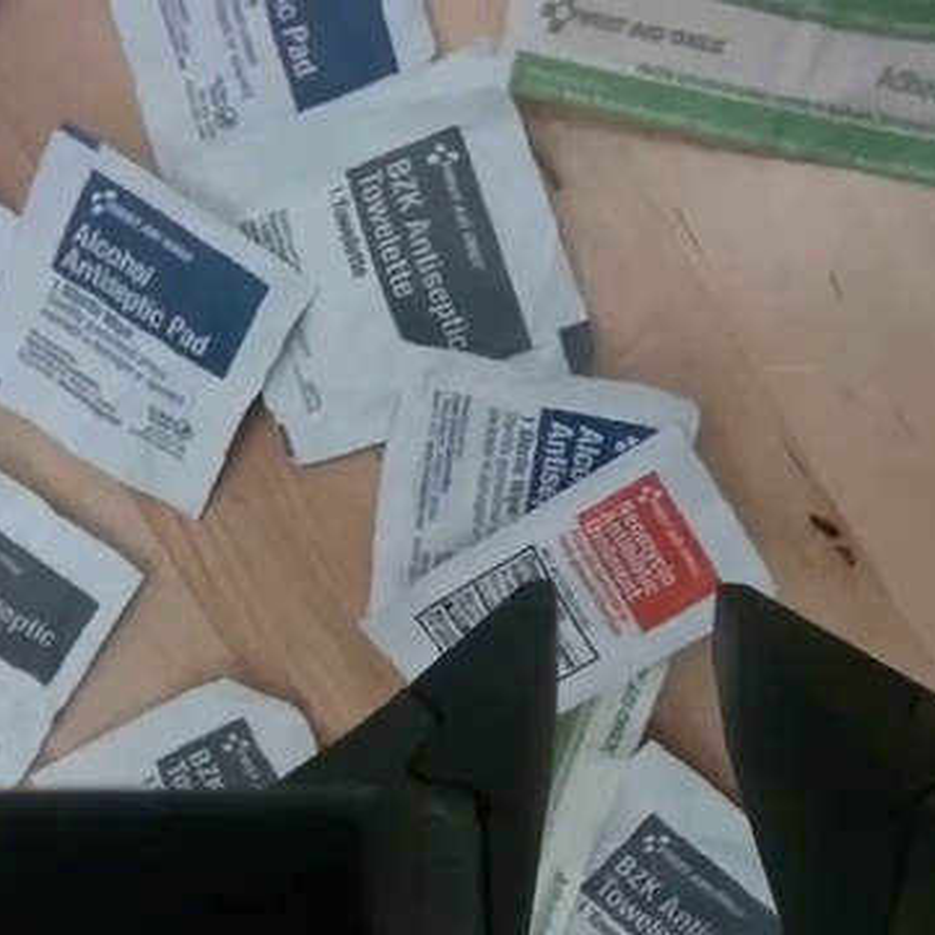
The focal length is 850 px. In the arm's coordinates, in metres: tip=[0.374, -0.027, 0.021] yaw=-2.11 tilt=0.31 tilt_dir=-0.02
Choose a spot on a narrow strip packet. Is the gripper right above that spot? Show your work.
Narrow strip packet: at (635, 536)
Spot straight below the gripper: (646, 567)
Gap right in the picture ~ -0.002 m
Gap up in the picture ~ 0.006 m
Picture right, in the arm's axes = (cos(yaw), sin(yaw)) = (cos(-2.11), sin(-2.11)) = (-0.513, -0.858)
Picture up, in the arm's axes = (-sin(yaw), cos(yaw)) = (0.858, -0.513)
Move = gap right * picture right + gap up * picture up = -0.002 * (-0.513, -0.858) + 0.006 * (0.858, -0.513) = (0.006, -0.001) m
Target = tip + move = (0.374, -0.027) + (0.006, -0.001) = (0.380, -0.028) m
Distance to move = sqrt(0.006**2 + (-0.001)**2) = 0.006 m
Lined up (within 0.02 m)? 0.006 < 0.02, so yes
